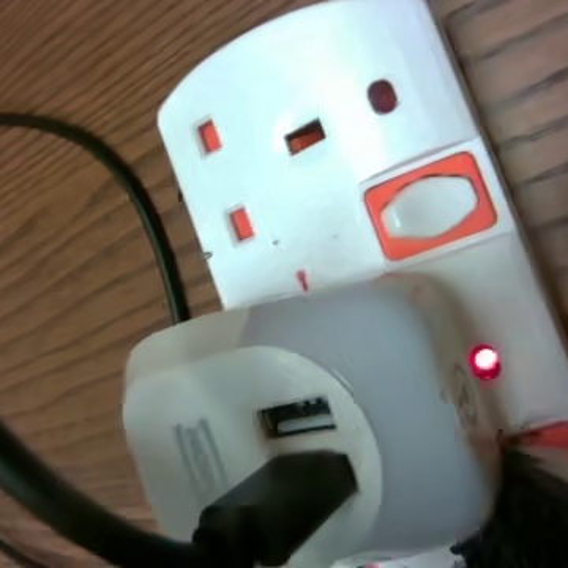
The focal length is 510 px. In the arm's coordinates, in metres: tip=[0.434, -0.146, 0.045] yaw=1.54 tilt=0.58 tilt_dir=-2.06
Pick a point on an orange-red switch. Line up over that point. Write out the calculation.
Orange-red switch: pixel (428, 201)
Going straight down, the gripper lands at: (221, 469)
Offset right in the image ≈ 0.027 m
Offset up in the image ≈ 0.050 m
Image right, in the arm's axes = (cos(yaw), sin(yaw)) = (cos(1.54), sin(1.54)) = (0.031, 1.000)
Image up, in the arm's axes = (-sin(yaw), cos(yaw)) = (-1.000, 0.031)
Move = offset right * image right + offset up * image up = 0.027 * (0.031, 1.000) + 0.050 * (-1.000, 0.031) = (-0.049, 0.029) m
Goal = tip + move = (0.434, -0.146) + (-0.049, 0.029) = (0.385, -0.117) m
Distance to move = sqrt((-0.049)^2 + 0.029^2) = 0.057 m
Already lined up (within 0.02 m)? 0.057 >= 0.02, so no
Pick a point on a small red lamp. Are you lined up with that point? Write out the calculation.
Small red lamp: pixel (486, 362)
Going straight down, the gripper lands at: (221, 469)
Offset right in the image ≈ 0.040 m
Offset up in the image ≈ 0.020 m
Image right, in the arm's axes = (cos(yaw), sin(yaw)) = (cos(1.54), sin(1.54)) = (0.031, 1.000)
Image up, in the arm's axes = (-sin(yaw), cos(yaw)) = (-1.000, 0.031)
Move = offset right * image right + offset up * image up = 0.040 * (0.031, 1.000) + 0.020 * (-1.000, 0.031) = (-0.019, 0.041) m
Goal = tip + move = (0.434, -0.146) + (-0.019, 0.041) = (0.415, -0.105) m
Distance to move = sqrt((-0.019)^2 + 0.041^2) = 0.045 m
Lined up (within 0.02 m)? 0.045 >= 0.02, so no
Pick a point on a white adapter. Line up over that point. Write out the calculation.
White adapter: pixel (306, 393)
Going straight down, the gripper lands at: (221, 469)
Offset right in the image ≈ 0.017 m
Offset up in the image ≈ 0.021 m
Image right, in the arm's axes = (cos(yaw), sin(yaw)) = (cos(1.54), sin(1.54)) = (0.031, 1.000)
Image up, in the arm's axes = (-sin(yaw), cos(yaw)) = (-1.000, 0.031)
Move = offset right * image right + offset up * image up = 0.017 * (0.031, 1.000) + 0.021 * (-1.000, 0.031) = (-0.020, 0.018) m
Goal = tip + move = (0.434, -0.146) + (-0.020, 0.018) = (0.414, -0.128) m
Distance to move = sqrt((-0.020)^2 + 0.018^2) = 0.027 m
Already lined up (within 0.02 m)? 0.027 >= 0.02, so no
